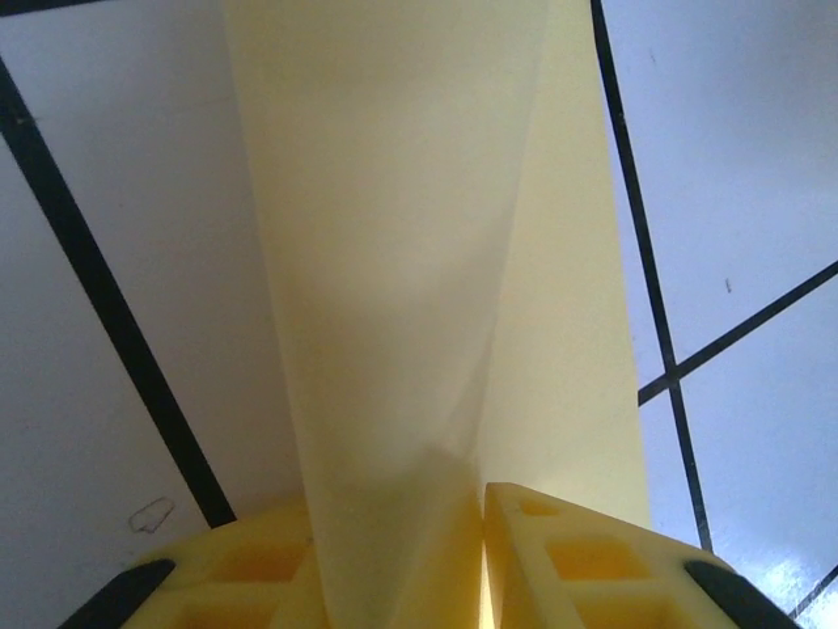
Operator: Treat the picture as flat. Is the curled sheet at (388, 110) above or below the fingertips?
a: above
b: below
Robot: a: above
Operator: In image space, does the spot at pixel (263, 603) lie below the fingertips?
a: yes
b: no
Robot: a: yes
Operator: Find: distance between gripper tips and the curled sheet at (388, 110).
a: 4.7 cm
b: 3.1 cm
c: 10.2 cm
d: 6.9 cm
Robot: d: 6.9 cm
